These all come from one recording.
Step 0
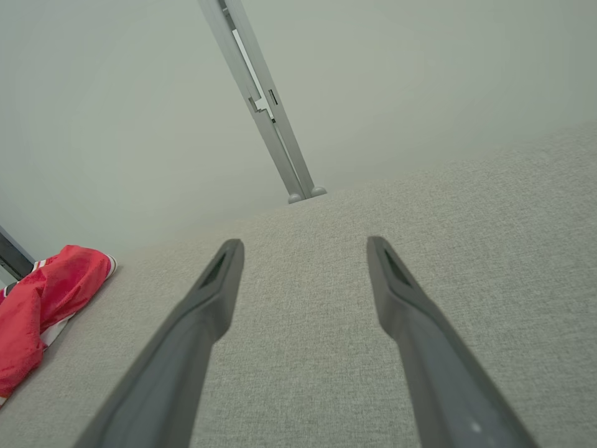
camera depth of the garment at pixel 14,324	0.378 metres
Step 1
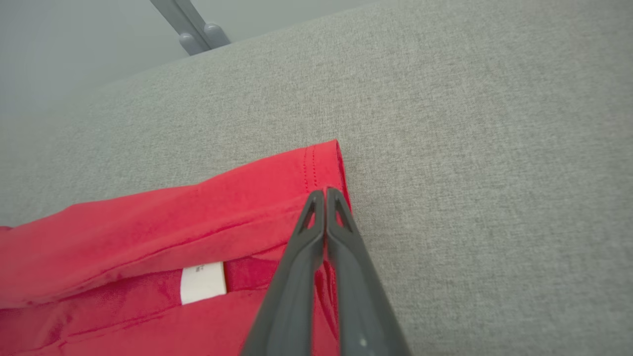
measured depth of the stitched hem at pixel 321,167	0.129 metres
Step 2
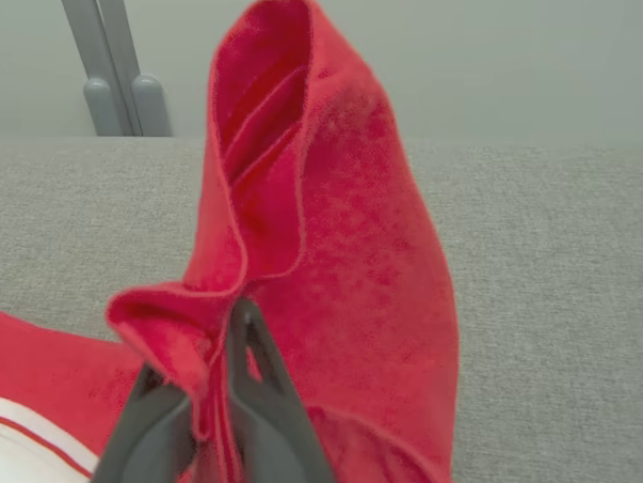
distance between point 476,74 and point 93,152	0.485 metres
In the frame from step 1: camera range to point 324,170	0.128 metres
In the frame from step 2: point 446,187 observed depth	0.362 metres
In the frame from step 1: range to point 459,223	0.125 metres
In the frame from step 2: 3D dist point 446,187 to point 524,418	0.156 metres
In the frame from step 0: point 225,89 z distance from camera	0.710 metres
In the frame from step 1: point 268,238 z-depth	0.123 metres
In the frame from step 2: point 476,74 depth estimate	0.696 metres
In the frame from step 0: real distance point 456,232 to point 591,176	0.142 metres
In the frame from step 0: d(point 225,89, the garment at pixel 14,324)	0.587 metres
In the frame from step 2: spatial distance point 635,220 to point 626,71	0.429 metres
